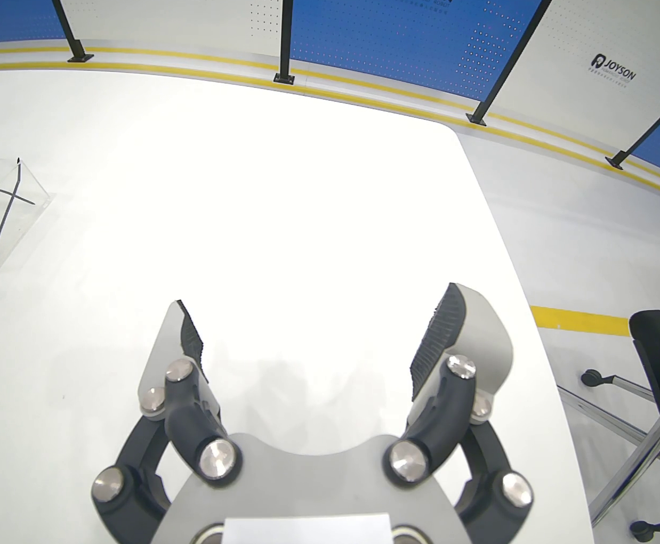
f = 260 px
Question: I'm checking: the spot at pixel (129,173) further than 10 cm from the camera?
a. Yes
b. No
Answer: a.

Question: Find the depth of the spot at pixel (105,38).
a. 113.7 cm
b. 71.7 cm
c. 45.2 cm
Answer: a.

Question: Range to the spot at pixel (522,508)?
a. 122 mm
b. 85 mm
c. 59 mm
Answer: c.

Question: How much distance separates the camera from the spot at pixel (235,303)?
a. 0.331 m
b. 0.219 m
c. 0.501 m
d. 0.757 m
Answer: b.

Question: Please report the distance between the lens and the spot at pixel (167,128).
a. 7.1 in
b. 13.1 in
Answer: b.

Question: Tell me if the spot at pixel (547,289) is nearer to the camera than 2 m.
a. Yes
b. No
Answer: a.

